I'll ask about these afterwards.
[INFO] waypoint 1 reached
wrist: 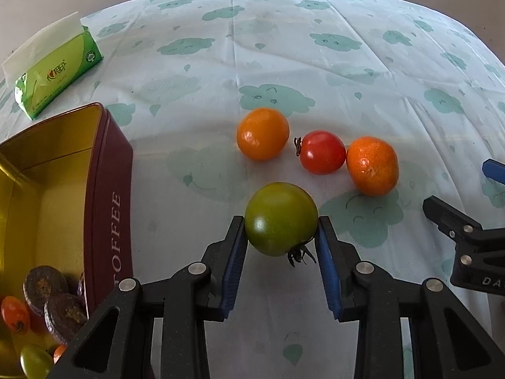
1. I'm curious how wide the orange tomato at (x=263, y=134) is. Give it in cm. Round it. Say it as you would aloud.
Three centimetres
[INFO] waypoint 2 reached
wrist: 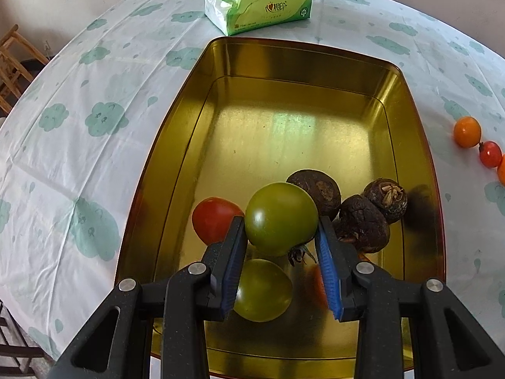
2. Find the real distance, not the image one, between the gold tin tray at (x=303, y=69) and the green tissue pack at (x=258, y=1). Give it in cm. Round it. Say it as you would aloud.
Thirteen centimetres
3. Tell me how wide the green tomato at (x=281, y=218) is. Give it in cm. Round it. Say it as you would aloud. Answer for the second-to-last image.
Three centimetres
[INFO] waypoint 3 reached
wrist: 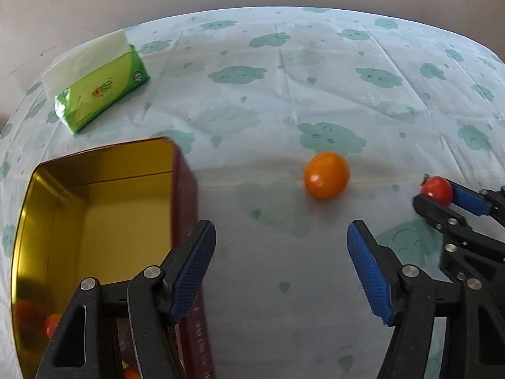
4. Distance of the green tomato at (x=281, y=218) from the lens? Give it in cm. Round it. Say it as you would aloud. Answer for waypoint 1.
Ten centimetres
